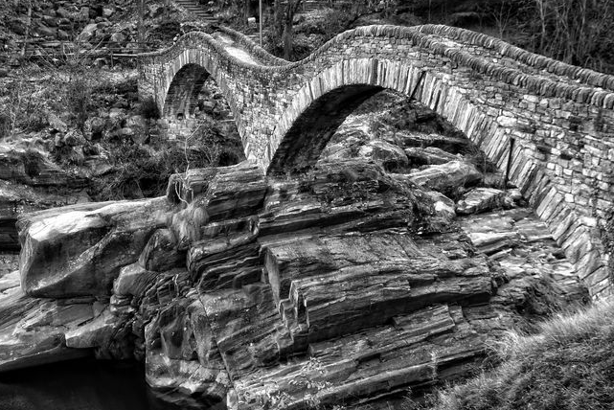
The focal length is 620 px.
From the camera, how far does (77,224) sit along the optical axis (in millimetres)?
14012

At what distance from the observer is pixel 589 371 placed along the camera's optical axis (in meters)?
6.16

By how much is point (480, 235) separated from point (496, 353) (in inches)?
265

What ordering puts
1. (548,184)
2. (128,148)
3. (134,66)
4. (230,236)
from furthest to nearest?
(134,66)
(128,148)
(230,236)
(548,184)

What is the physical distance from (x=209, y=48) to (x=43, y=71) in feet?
32.6

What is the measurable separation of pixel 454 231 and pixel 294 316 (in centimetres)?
449

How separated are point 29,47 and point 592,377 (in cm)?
2807

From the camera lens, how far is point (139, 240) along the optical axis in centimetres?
1406

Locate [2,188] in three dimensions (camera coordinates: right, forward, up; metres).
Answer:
(-9.05, 17.68, 0.51)

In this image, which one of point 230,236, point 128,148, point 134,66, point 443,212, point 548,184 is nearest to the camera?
point 548,184

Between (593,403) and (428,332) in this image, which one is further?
(428,332)

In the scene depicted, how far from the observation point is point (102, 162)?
19.8 m

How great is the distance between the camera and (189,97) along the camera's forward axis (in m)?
24.7

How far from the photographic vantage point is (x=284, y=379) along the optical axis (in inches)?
432

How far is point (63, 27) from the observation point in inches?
1175

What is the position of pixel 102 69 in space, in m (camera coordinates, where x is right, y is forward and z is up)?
(-8.91, 26.63, 5.91)

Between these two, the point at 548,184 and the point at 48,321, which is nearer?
the point at 548,184

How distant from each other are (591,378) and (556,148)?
453cm

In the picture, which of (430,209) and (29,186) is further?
(29,186)

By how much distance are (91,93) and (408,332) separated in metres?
17.4

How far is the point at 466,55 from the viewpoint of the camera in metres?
11.0

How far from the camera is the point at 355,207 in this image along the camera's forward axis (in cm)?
1371

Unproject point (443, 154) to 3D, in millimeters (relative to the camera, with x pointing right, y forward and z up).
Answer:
(4658, 21824, 1693)
